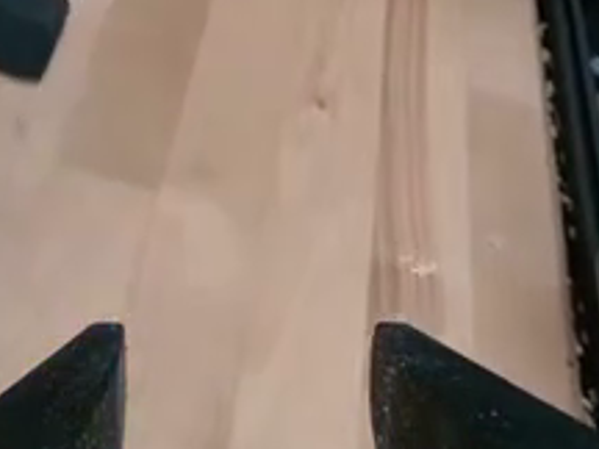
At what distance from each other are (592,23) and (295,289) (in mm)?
524

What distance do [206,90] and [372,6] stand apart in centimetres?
13.4

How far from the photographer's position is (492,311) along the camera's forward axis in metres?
0.408

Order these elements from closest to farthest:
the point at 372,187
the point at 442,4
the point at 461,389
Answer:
the point at 461,389
the point at 372,187
the point at 442,4

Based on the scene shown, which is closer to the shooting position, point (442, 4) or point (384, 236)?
point (384, 236)

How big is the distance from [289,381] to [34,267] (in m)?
0.106

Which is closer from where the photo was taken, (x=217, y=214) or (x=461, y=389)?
(x=461, y=389)

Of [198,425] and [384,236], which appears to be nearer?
[198,425]

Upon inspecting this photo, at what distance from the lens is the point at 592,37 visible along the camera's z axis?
0.806m

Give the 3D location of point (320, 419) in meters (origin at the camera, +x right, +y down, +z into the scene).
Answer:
(0.006, 0.073, 0.342)

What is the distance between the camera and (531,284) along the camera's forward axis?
427mm

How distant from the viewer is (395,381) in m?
0.099

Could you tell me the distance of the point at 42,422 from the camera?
0.075 meters

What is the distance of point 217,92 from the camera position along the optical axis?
1.389 ft

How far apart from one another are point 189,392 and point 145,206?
8.4 centimetres

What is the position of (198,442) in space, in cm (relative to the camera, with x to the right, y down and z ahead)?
(-3.7, 7.7, 31.7)

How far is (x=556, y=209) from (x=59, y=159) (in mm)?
246

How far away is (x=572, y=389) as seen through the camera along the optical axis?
0.402m

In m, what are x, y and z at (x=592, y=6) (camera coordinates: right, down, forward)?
(0.238, -0.181, 0.782)

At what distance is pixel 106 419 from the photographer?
8.6 cm

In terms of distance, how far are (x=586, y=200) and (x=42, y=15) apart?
13.54 inches

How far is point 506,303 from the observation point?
0.414m

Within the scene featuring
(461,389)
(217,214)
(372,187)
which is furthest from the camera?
(372,187)
